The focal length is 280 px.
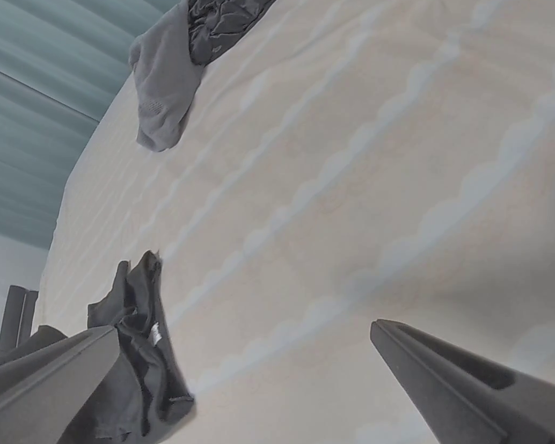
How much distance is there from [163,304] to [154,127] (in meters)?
0.25

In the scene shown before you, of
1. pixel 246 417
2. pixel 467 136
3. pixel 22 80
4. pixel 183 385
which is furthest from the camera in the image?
pixel 22 80

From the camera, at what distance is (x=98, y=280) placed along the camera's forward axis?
44.2 cm

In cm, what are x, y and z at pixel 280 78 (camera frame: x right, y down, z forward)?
(0.6, -14.4, 26.0)

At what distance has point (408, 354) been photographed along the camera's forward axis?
7.7 centimetres

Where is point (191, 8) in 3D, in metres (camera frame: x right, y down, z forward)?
(-0.128, -0.338, 0.353)

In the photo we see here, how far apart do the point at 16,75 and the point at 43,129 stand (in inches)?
15.65

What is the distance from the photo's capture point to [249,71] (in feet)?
1.01

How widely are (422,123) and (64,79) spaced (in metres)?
1.80

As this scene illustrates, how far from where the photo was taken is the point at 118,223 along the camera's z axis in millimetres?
453

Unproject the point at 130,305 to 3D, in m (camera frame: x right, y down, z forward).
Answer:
(-0.176, 0.105, 0.306)

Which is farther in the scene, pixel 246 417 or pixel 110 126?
pixel 110 126

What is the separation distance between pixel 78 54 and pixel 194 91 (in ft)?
4.45

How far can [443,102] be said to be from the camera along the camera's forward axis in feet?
0.49

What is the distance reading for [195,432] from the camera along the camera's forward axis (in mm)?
194

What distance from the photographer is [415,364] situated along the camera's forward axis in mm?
73

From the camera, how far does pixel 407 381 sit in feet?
0.25

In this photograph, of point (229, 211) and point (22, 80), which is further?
point (22, 80)

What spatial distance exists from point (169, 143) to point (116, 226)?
197 millimetres

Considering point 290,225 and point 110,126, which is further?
point 110,126

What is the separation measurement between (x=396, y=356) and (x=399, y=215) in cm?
8.9

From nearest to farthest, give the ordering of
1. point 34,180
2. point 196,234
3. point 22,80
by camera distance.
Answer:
point 196,234, point 22,80, point 34,180

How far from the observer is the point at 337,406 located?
141mm
